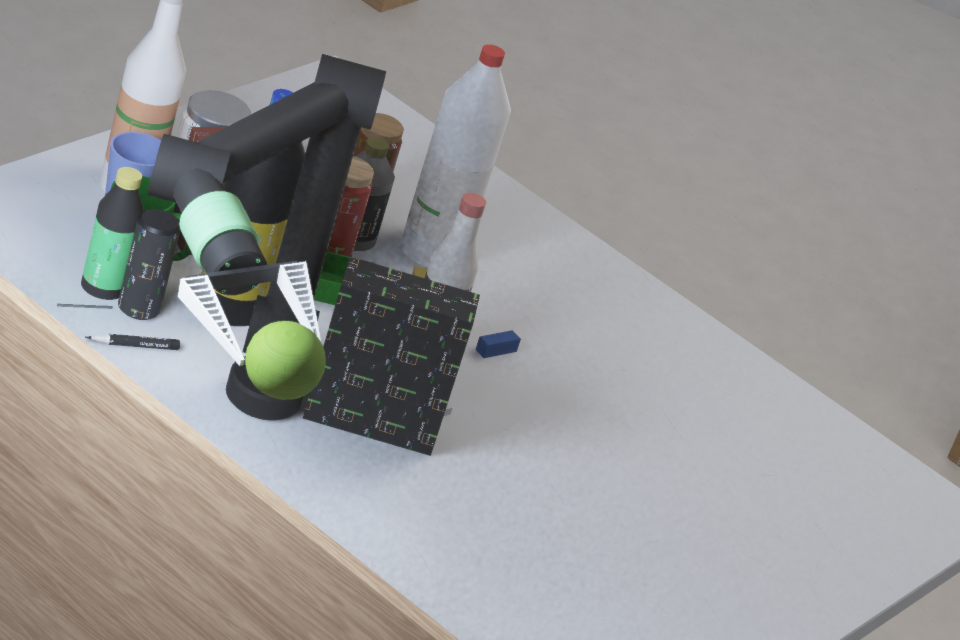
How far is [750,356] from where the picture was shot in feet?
12.602

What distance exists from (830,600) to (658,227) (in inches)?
80.34

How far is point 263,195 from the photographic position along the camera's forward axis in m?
3.479

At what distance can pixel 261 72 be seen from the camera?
18.068ft

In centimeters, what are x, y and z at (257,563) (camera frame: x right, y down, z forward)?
(-23.2, 25.4, 303.8)

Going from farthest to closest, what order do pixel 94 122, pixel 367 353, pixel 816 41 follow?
1. pixel 816 41
2. pixel 94 122
3. pixel 367 353

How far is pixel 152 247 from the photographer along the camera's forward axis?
3482 mm

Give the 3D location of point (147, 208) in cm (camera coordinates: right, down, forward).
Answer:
(-41.7, -14.0, 364.4)

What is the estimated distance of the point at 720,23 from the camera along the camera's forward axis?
20.279ft

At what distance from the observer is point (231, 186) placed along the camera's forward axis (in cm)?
349.5

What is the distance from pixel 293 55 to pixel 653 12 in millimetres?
920

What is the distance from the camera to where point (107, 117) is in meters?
5.233

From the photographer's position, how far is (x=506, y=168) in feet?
17.903

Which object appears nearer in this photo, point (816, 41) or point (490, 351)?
point (490, 351)

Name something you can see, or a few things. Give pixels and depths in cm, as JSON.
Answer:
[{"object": "box", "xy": [392, 355], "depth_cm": 340.5}, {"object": "can", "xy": [149, 264], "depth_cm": 349.6}]

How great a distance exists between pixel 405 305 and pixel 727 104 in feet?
8.626

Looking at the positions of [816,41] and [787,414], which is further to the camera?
[816,41]

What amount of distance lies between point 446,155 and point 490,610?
705 mm
